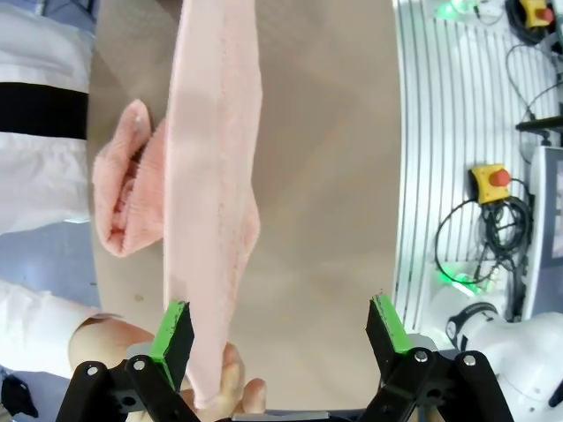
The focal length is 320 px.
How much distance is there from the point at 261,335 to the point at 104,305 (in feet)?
1.11

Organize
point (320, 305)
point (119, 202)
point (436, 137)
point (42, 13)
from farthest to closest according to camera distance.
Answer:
point (42, 13), point (436, 137), point (320, 305), point (119, 202)

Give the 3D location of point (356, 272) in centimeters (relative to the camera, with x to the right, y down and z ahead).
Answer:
(13.5, 11.0, 55.9)

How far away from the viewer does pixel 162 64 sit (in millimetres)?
518

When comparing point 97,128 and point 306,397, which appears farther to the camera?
point 306,397

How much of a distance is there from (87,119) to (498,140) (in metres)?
0.92

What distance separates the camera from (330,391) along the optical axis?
598mm

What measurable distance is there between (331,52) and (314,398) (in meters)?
0.68

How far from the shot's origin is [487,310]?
54.2 cm

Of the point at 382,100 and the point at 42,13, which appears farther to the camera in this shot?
the point at 42,13

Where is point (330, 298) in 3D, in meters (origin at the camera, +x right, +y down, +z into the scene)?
(0.091, 0.161, 0.568)

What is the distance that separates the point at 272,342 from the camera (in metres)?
0.58

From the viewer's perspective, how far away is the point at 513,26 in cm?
58.6

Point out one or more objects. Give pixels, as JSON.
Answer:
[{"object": "towel", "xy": [212, 176]}]

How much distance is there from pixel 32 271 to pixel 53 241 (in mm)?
315

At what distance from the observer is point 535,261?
0.62 metres

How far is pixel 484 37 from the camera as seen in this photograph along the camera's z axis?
23.90 inches

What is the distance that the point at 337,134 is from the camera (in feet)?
1.73
